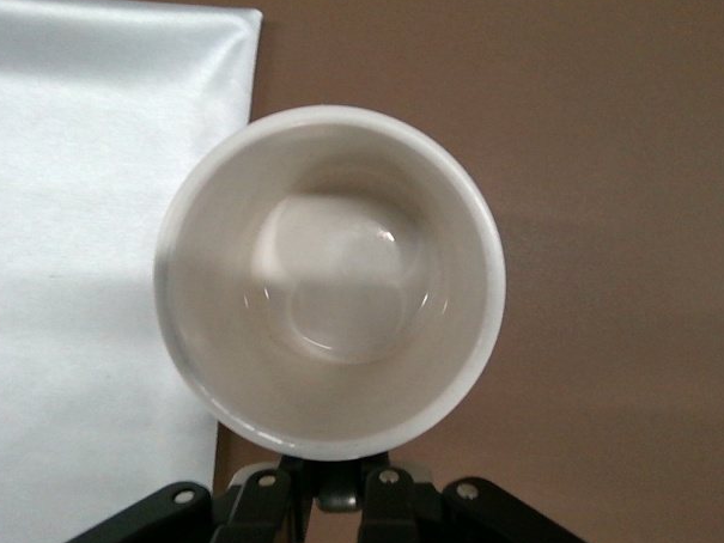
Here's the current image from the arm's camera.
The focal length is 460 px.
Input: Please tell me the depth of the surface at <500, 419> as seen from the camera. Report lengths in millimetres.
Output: 242 mm
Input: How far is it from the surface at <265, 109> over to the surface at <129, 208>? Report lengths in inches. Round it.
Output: 3 in
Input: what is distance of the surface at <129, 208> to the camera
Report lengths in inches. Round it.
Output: 10 in
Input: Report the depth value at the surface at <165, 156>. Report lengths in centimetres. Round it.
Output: 25 cm
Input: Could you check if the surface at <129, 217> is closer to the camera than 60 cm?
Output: Yes
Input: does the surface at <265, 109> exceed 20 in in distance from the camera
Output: No
